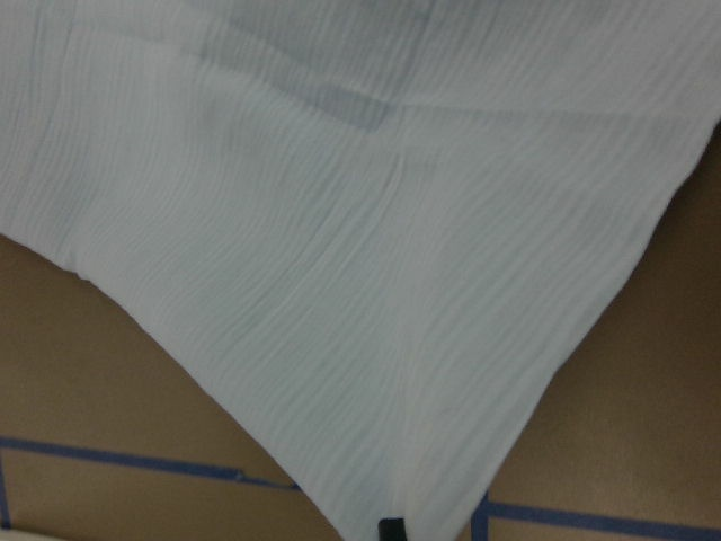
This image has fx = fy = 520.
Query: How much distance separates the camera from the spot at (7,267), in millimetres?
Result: It's 383 millimetres away.
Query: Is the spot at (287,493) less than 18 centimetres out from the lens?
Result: No
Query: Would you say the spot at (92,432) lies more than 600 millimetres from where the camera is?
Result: No
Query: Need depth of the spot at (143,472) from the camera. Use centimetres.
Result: I'd estimate 37.6 centimetres.
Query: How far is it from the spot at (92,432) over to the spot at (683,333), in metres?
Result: Best guess: 0.392 metres.
